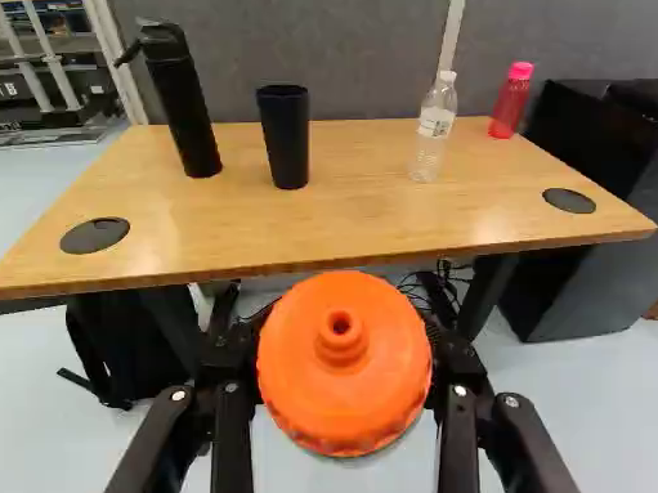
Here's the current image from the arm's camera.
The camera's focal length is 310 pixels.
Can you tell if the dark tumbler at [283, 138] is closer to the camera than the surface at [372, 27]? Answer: Yes
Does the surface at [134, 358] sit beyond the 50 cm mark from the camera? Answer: Yes
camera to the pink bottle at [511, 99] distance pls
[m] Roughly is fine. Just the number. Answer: 0.75
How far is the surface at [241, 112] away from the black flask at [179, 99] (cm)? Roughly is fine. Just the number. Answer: 38
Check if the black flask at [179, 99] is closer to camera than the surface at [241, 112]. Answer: Yes
